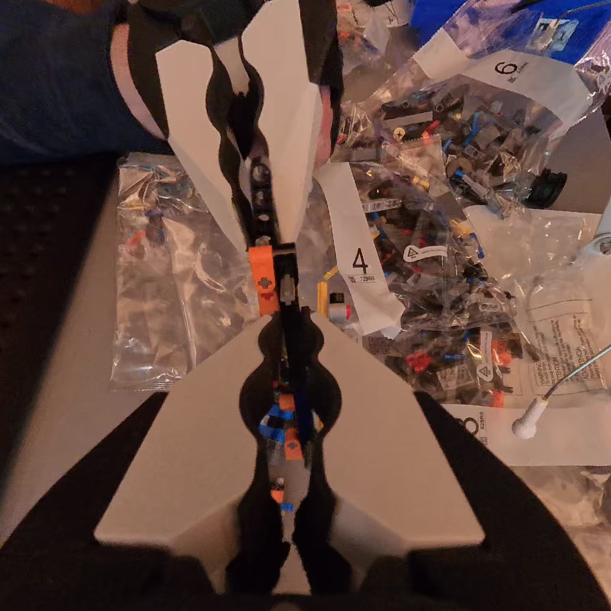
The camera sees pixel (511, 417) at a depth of 28.4 cm.
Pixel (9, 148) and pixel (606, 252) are 52.9 cm apart.
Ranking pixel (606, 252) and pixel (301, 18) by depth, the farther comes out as pixel (606, 252).
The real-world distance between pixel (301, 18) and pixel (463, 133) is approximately 29.9 cm.
